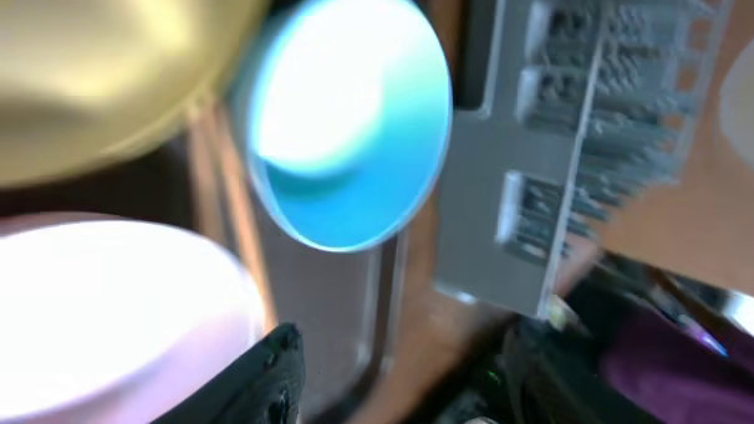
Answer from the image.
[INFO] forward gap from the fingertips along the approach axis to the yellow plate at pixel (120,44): 3.3 in
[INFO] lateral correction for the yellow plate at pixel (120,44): left
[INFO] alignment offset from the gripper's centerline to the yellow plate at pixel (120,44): left: 4.0 in, up: 2.3 in
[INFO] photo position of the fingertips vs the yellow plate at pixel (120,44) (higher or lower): lower
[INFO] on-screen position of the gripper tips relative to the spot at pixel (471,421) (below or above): above
